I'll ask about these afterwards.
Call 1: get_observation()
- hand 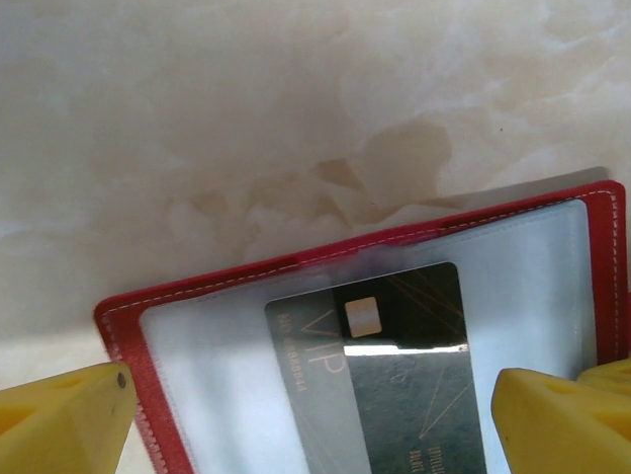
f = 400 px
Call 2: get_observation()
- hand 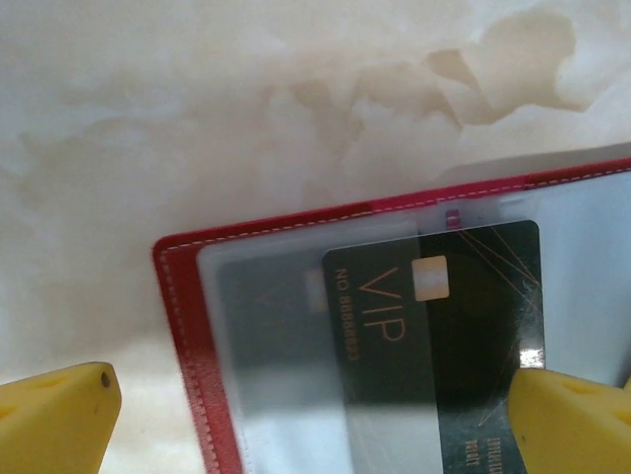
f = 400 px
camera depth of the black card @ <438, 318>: 10cm
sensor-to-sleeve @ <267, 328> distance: 10cm
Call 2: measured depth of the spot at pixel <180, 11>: 10cm
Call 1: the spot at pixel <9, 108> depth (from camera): 10cm
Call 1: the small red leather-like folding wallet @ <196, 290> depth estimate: 11cm
